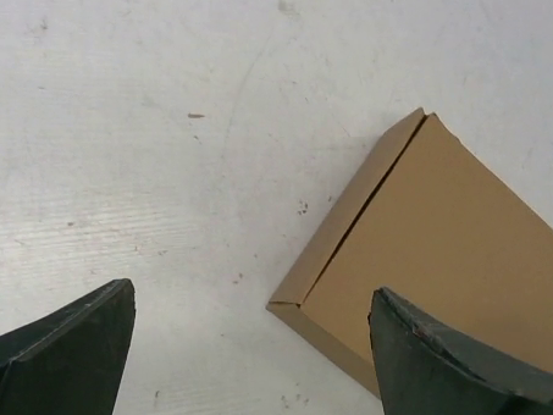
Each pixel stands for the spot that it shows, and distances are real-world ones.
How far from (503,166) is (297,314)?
0.27 m

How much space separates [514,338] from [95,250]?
1.048ft

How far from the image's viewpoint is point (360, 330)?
328 millimetres

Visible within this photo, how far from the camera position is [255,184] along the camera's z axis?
0.38 meters

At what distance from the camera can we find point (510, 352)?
1.187ft

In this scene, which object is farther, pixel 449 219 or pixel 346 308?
pixel 449 219

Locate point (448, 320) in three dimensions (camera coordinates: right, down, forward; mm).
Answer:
(126, 83, 349)

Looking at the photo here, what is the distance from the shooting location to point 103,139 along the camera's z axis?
0.35 metres

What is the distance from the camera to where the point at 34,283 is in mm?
317

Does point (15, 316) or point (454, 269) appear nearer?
point (15, 316)

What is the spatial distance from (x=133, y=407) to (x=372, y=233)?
0.678ft

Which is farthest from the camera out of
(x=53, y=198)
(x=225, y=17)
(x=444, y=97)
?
(x=444, y=97)

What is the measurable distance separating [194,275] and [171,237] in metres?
0.03

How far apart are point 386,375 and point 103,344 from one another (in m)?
0.07

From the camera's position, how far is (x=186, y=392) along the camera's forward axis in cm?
33.6

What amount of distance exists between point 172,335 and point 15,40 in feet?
0.78

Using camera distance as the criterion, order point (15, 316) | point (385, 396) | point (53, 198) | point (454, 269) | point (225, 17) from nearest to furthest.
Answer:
point (385, 396) → point (15, 316) → point (53, 198) → point (454, 269) → point (225, 17)

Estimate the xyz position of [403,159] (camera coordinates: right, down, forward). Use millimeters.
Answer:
(93, -35, 358)

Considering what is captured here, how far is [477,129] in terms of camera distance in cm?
47.1

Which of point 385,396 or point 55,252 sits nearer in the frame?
point 385,396

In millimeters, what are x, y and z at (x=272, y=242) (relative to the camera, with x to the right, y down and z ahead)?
(-3, 28, 380)

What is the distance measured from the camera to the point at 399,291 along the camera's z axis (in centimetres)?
34.0

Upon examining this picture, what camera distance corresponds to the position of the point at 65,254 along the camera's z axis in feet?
1.07
